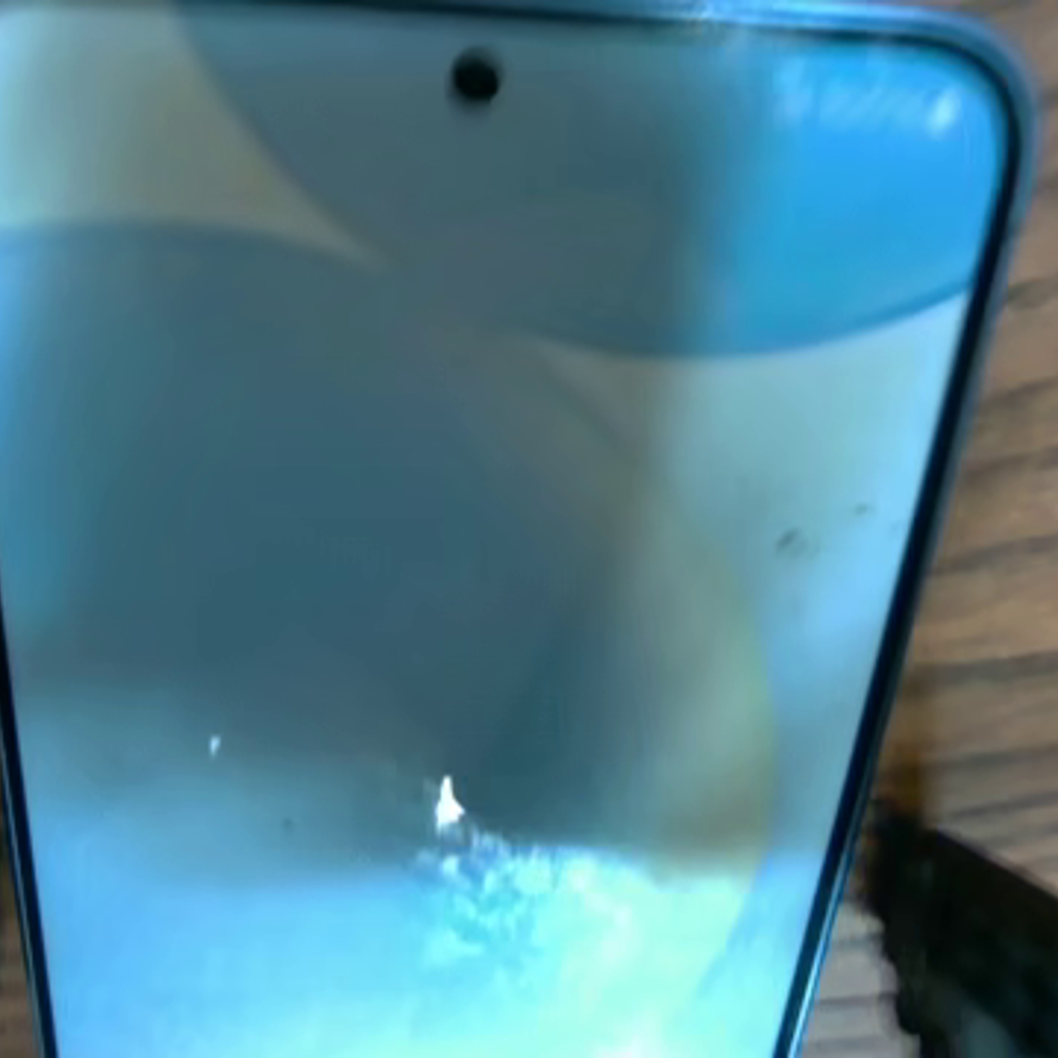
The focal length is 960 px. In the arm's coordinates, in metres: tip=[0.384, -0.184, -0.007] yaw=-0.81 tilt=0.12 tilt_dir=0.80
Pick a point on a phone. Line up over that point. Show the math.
Phone: at (465, 298)
Spot straight below the gripper: (437, 868)
Offset right in the picture ≈ 0.001 m
Offset up in the picture ≈ 0.057 m
Picture right, in the arm's axes = (cos(yaw), sin(yaw)) = (cos(-0.81), sin(-0.81)) = (0.689, -0.724)
Picture up, in the arm's axes = (-sin(yaw), cos(yaw)) = (0.724, 0.689)
Move = offset right × picture right + offset up × picture up = 0.001 × (0.689, -0.724) + 0.057 × (0.724, 0.689) = (0.042, 0.039) m
New position = tip + move = (0.384, -0.184) + (0.042, 0.039) = (0.426, -0.145) m
Length of the move = √(0.042² + 0.039²) = 0.057 m
Lined up before the move (within 0.02 m)? 0.057 ≥ 0.02, so no
